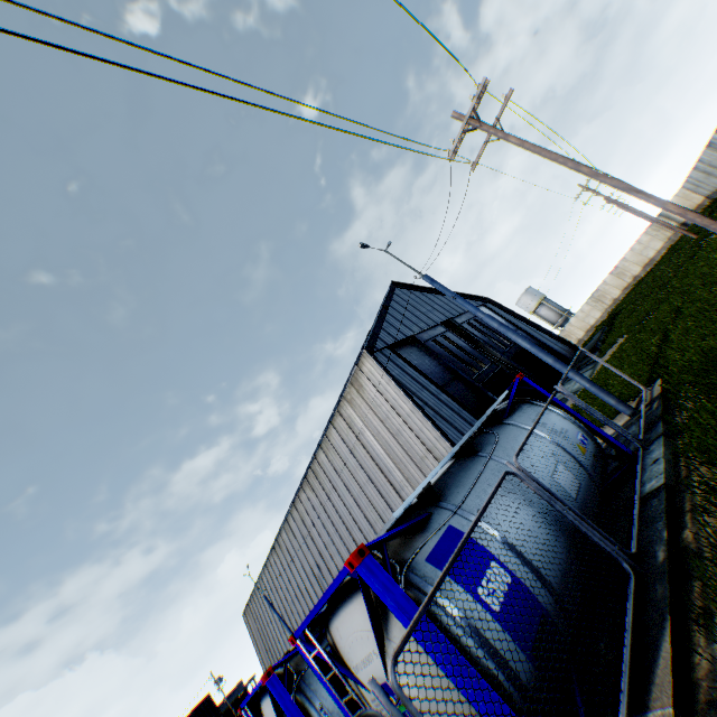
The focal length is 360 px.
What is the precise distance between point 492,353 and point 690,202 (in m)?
30.9

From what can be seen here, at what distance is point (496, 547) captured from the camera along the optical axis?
486 centimetres

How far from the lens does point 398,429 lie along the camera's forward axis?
856 inches

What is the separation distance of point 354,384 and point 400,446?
5.24m

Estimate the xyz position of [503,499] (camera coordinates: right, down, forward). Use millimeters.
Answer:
(2278, 2208, 5629)

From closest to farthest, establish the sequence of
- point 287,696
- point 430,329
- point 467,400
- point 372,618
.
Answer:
point 372,618
point 287,696
point 467,400
point 430,329

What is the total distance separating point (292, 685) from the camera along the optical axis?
7148 millimetres

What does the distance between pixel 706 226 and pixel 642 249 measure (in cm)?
4982

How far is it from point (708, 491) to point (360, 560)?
472 centimetres

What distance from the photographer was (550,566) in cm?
498

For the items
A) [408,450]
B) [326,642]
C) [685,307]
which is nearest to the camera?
[326,642]

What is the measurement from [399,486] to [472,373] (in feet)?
31.7

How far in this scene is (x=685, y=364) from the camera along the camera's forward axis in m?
8.92

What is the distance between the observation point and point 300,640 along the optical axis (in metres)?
5.55

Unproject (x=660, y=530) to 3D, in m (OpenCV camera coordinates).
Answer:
(4.55, 2.59, 5.40)

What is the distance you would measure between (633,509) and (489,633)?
4.41m

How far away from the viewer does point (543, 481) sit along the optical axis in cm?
624

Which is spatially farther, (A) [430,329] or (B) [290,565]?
(B) [290,565]

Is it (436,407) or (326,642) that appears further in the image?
(436,407)

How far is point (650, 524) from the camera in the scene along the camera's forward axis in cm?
573

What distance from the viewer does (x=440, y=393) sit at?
2284 cm

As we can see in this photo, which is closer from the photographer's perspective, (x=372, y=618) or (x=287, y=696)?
(x=372, y=618)

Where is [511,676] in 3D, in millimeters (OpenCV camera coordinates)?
(1593, 3308, 3734)
